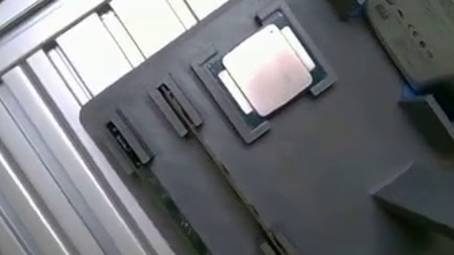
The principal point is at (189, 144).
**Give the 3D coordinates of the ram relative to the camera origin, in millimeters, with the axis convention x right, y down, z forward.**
[24, 23, 317]

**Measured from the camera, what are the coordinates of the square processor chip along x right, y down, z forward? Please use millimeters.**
[44, -41, 300]

